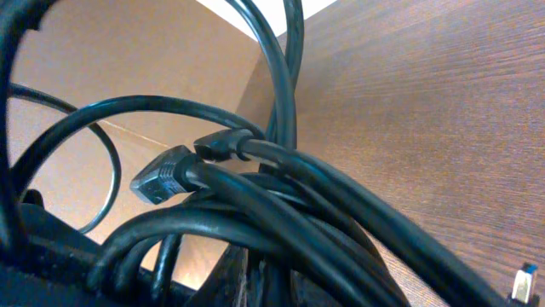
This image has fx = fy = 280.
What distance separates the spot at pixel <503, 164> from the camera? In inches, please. It's about 9 inches away.
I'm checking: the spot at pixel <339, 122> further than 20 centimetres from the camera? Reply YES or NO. YES
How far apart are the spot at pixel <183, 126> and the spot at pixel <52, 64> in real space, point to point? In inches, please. Roughly 13 inches.
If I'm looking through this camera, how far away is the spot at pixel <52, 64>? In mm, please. The spot at pixel <52, 64> sits about 638 millimetres away.
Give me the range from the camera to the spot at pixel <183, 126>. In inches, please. Roughly 31 inches.
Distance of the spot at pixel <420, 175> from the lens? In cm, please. Close to 27 centimetres.
